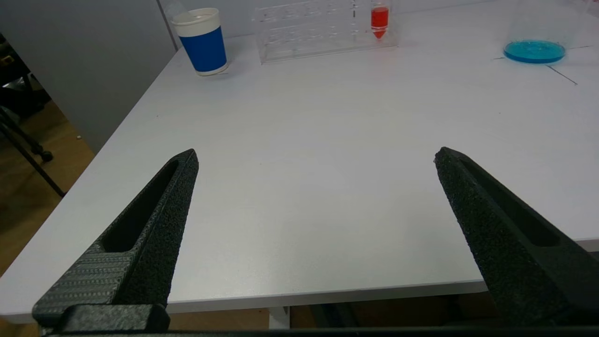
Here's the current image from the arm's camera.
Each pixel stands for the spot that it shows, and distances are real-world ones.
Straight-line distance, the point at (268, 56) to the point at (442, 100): 316 millimetres.
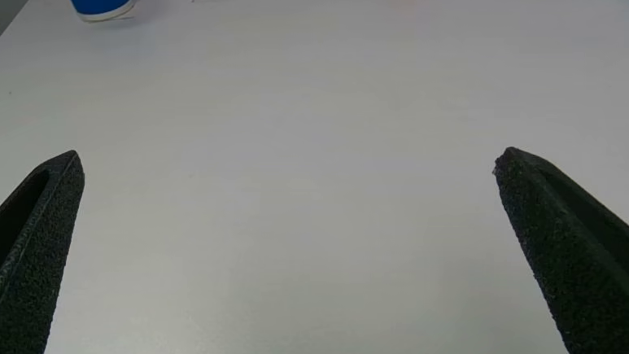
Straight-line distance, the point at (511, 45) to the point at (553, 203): 344 millimetres.
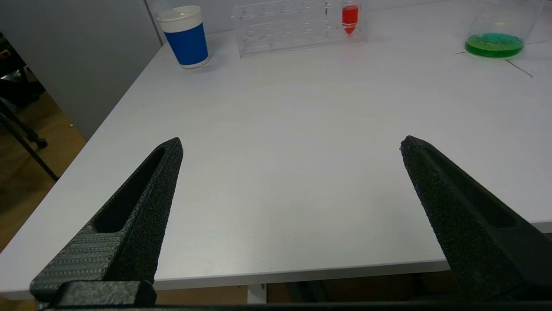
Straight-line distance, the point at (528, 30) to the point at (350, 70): 263 millimetres.
